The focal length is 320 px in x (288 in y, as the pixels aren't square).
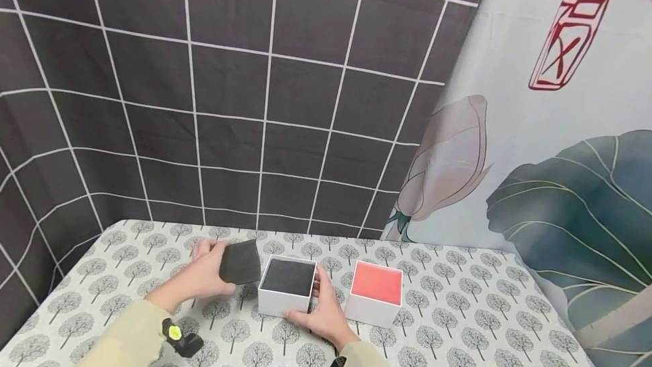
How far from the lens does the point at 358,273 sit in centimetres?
57.7

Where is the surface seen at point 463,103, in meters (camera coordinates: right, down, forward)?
(0.249, -0.160, 0.595)

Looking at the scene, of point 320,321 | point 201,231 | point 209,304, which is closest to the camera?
point 320,321

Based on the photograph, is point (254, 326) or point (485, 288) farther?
point (485, 288)

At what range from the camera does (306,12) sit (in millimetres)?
508

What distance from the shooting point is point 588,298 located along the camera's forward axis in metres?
0.621

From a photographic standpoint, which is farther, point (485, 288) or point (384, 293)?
point (485, 288)

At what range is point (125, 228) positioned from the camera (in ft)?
2.296

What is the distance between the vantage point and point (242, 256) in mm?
554

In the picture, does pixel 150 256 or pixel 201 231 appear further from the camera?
pixel 201 231

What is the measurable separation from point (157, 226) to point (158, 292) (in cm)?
34.6

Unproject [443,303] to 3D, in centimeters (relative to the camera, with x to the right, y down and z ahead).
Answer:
(24.2, 27.6, 64.2)

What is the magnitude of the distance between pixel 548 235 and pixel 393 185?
39.2 centimetres

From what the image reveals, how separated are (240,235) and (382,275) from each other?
1.131ft

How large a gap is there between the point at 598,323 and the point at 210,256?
721 millimetres

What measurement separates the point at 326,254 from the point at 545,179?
51.5 cm

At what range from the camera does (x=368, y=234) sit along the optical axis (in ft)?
2.539

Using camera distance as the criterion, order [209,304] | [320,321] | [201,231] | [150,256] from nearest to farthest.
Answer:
[320,321] < [209,304] < [150,256] < [201,231]

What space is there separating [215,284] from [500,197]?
2.088 feet

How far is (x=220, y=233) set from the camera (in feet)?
2.387

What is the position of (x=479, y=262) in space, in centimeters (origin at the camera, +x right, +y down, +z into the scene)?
(36.9, 21.2, 76.1)

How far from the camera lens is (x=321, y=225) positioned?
0.757m

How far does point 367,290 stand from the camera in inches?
21.64
